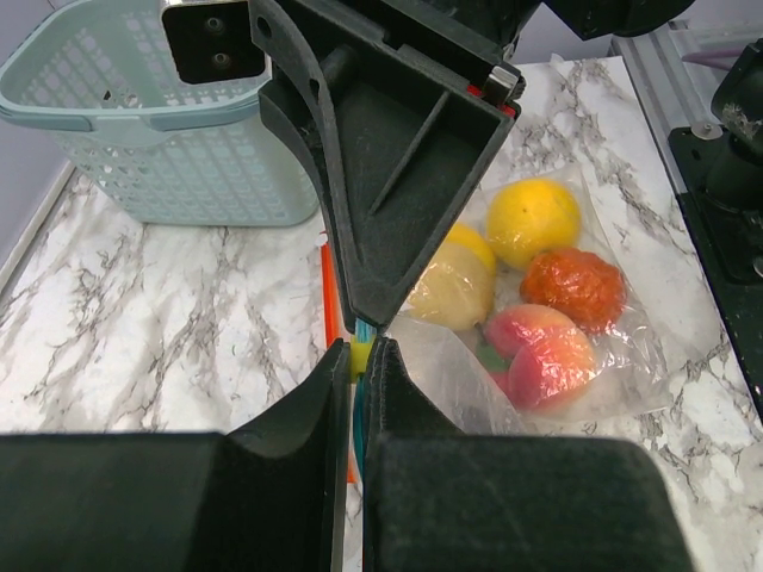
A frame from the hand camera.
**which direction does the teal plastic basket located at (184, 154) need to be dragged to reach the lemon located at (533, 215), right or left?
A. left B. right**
B.

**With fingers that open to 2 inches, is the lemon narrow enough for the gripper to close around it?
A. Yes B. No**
B.

